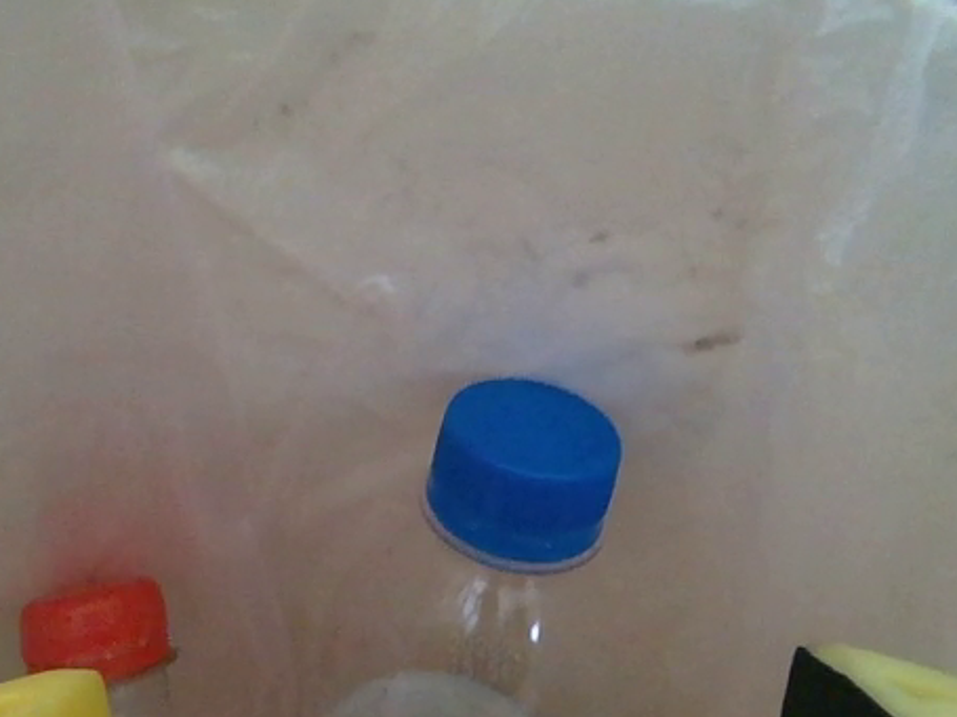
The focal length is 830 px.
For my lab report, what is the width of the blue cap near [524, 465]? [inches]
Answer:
1.1 in.
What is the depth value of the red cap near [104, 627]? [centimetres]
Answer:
17.3 cm.
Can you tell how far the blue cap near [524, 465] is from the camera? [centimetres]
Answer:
12.9 cm.
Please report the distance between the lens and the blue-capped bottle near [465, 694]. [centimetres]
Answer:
15.4 cm.
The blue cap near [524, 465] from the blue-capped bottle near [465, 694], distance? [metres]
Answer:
0.052 m.
